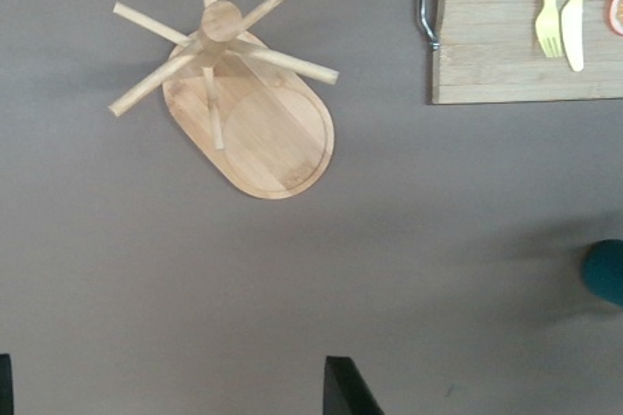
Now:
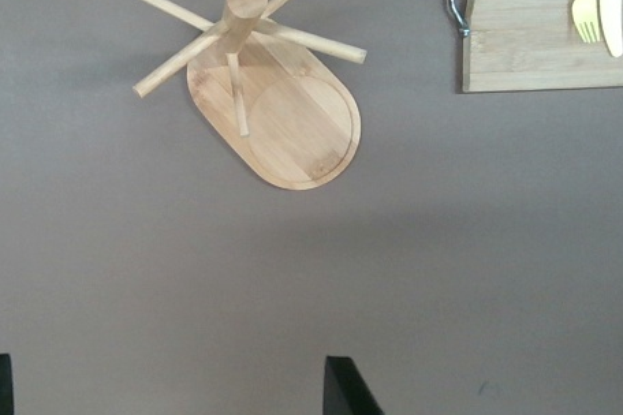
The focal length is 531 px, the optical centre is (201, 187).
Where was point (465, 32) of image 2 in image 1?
[434, 45]
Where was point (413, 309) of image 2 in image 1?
[384, 314]
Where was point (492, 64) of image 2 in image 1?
[461, 77]
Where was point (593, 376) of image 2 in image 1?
[554, 376]
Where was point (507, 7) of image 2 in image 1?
[475, 22]
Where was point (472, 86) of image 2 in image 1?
[441, 98]
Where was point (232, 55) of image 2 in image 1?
[208, 68]
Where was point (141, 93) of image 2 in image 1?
[117, 113]
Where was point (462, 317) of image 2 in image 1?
[431, 322]
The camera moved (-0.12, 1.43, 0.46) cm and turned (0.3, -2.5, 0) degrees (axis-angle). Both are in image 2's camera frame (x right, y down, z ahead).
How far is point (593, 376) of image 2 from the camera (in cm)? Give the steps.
Match in image 1: (554, 376)
Lens distortion: small
Corrected for the turn = (554, 376) rotated by (-0.3, 2.5, 0) degrees = (589, 385)
Parallax in y = 385 - 376 = 9 px, too small to triangulate
Estimated depth ~ 64.2 cm
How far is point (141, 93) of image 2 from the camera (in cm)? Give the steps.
Match in image 1: (117, 113)
Lens distortion: small
Corrected for the turn = (117, 113) rotated by (-0.3, 2.5, 0) degrees = (141, 116)
Parallax in y = 116 - 93 = 23 px
Pixels from centre = 116 - 187 = -71 px
Depth = (focal length * move down - pixels from centre * move ahead) / parallax = (531 * 1.43 - (-71) * 0.46) / 23 = (759.33 - (-32.66)) / 23 = 791.99 / 23 = 34.4 cm
